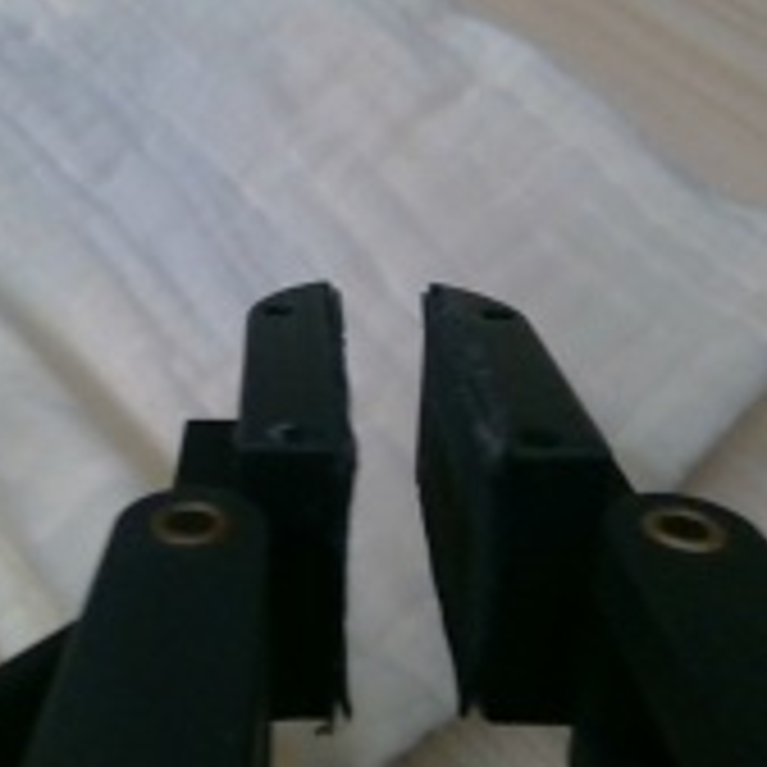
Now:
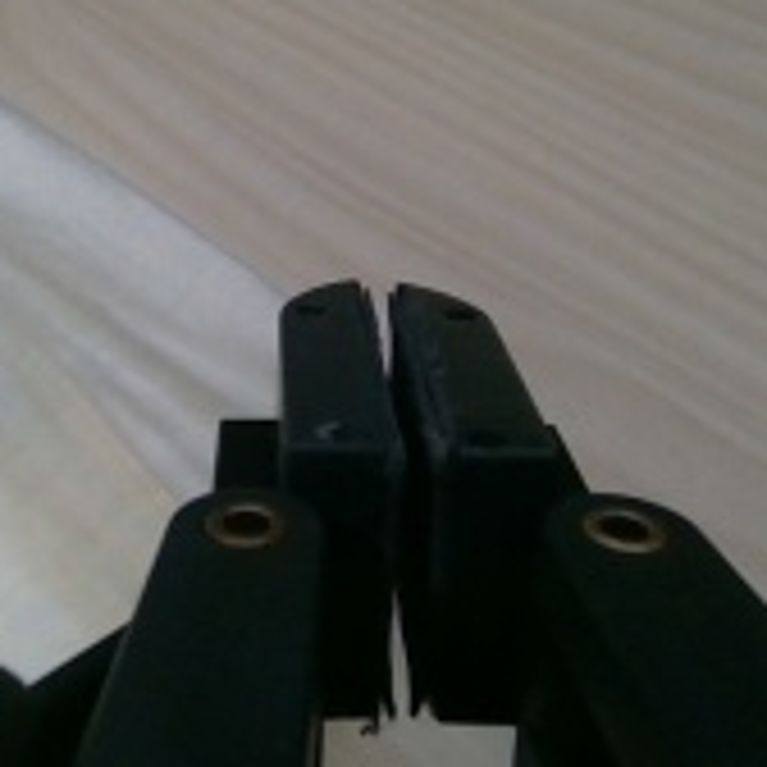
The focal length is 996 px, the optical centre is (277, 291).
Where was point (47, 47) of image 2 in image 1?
out of view
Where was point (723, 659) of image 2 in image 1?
on the gripper
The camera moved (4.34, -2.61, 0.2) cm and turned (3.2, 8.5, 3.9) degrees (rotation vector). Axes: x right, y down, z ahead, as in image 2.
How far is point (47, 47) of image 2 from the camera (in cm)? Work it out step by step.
Match in image 1: out of view, so can't triangulate
Depth by eye ≈ 22.2 cm
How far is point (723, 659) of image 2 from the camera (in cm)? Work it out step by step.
Match in image 1: it moves with the camera, so can't triangulate
Depth by eye ≈ 5.8 cm
